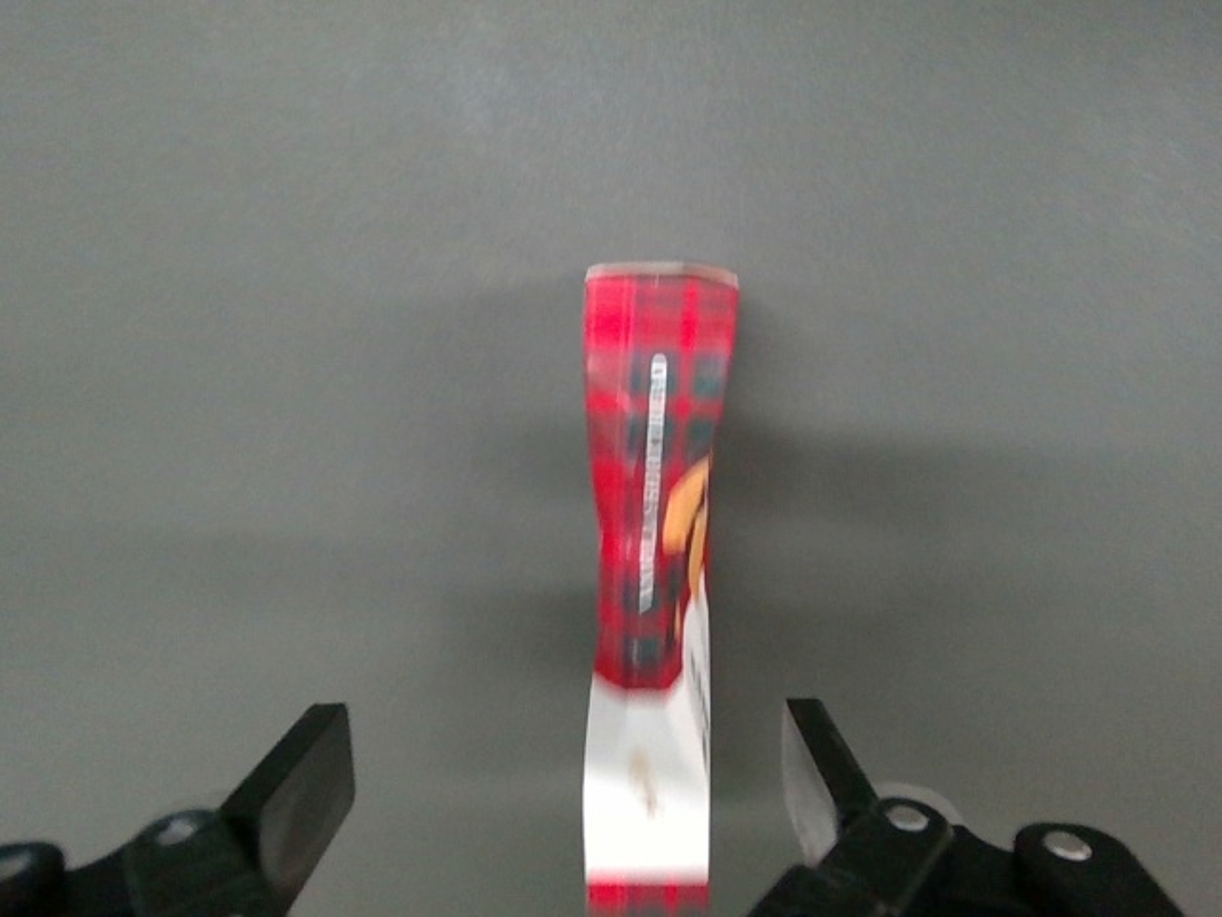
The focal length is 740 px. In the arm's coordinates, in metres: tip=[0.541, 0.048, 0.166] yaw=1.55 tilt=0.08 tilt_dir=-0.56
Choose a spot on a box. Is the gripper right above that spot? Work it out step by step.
Box: pixel (653, 537)
Spot straight below the gripper: (601, 503)
Offset right in the picture ≈ 0.022 m
Offset up in the picture ≈ 0.020 m, ignoring height (the point only appears below the landing spot because of the viewpoint)
Picture right, in the arm's axes = (cos(yaw), sin(yaw)) = (cos(1.55), sin(1.55)) = (0.021, 1.000)
Picture up, in the arm's axes = (-sin(yaw), cos(yaw)) = (-1.000, 0.021)
Move = offset right * picture right + offset up * picture up = 0.022 * (0.021, 1.000) + 0.020 * (-1.000, 0.021) = (-0.020, 0.022) m
Goal = tip + move = (0.541, 0.048) + (-0.020, 0.022) = (0.521, 0.070) m
Distance to move = sqrt((-0.020)^2 + 0.022^2) = 0.030 m
Lined up (within 0.02 m)? 0.030 >= 0.02, so no
